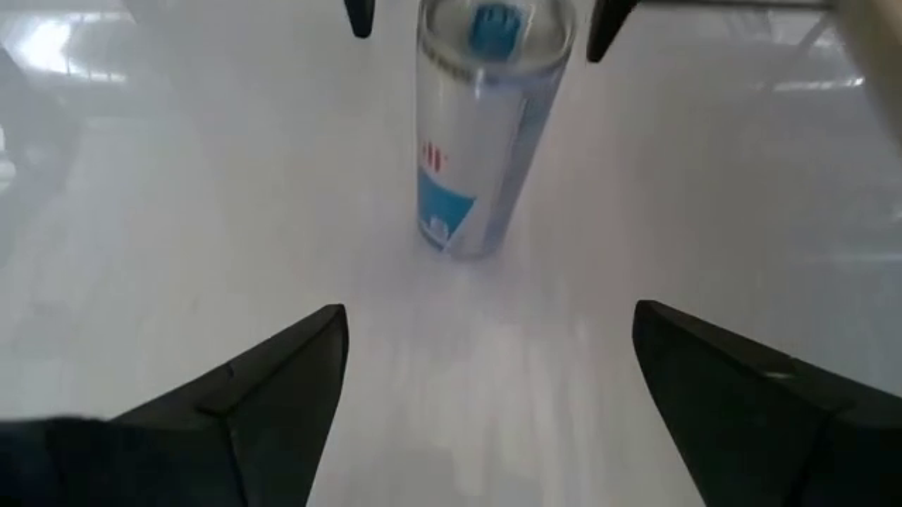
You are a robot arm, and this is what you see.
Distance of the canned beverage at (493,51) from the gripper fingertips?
9.1 cm, roughly.
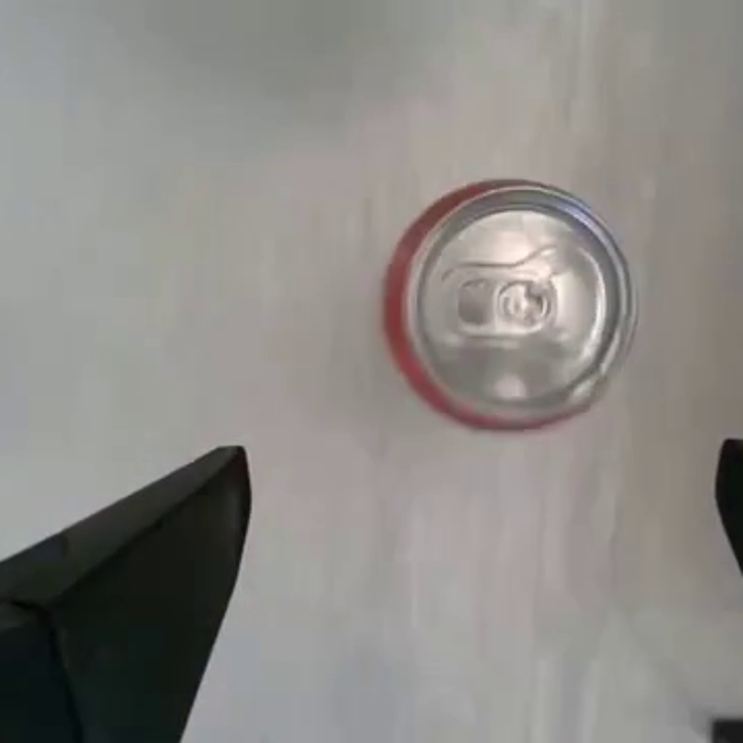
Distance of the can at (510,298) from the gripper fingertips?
17.3 cm, roughly.
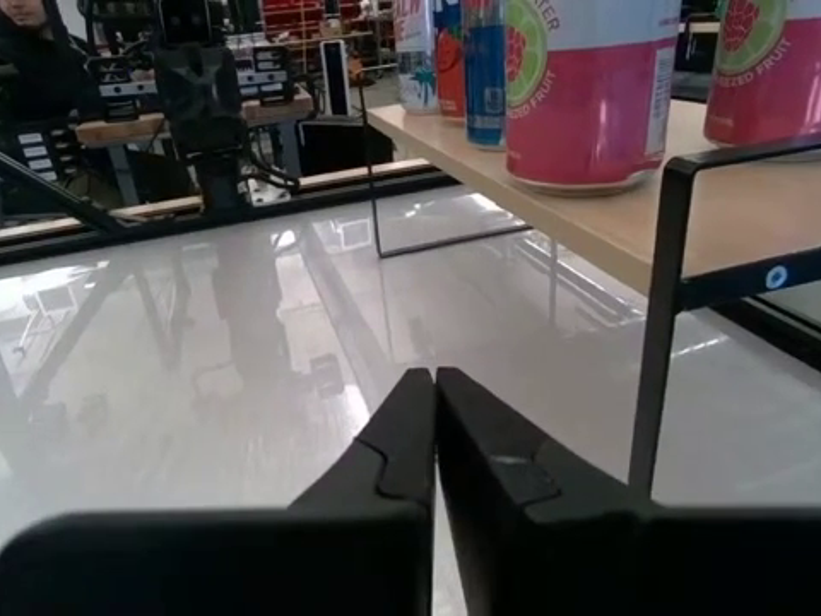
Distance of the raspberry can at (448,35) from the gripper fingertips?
33.2 cm, roughly.
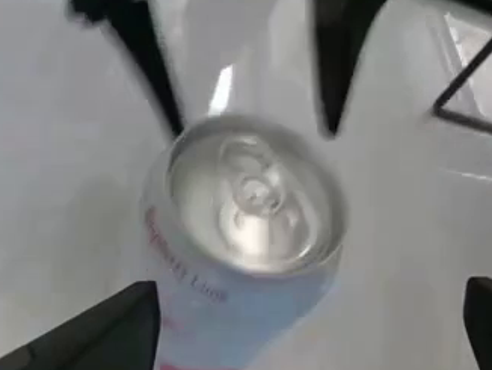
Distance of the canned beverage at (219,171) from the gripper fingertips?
5.1 cm, roughly.
